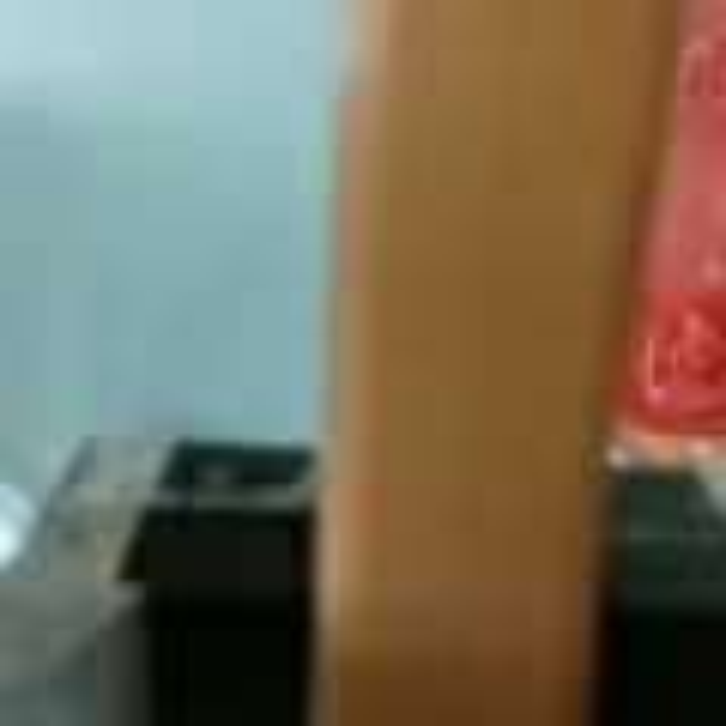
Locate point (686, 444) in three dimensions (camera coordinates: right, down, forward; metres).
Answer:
(0.042, 0.008, 0.131)

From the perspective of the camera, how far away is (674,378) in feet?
0.46

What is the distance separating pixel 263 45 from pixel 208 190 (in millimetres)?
53

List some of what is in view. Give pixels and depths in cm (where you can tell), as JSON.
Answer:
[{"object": "tomato", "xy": [680, 245], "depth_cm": 14.1}, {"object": "toast", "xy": [487, 366]}]

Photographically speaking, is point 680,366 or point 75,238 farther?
point 75,238

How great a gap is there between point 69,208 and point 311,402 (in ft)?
0.53

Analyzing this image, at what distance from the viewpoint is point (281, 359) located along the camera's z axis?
0.990ft

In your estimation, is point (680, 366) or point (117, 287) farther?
point (117, 287)

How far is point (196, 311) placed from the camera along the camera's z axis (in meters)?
0.33

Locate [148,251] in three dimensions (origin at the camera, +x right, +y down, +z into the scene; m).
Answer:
(-0.093, -0.054, 0.352)

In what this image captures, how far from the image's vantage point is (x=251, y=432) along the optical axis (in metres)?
0.31

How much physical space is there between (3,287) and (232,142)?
0.497ft

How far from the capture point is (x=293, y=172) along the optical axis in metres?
0.30

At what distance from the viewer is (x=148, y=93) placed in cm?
35.0

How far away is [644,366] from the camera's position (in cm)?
14.4

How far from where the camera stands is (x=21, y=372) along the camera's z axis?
0.40m

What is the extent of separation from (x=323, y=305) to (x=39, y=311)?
167 mm

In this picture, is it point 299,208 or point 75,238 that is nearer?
point 299,208
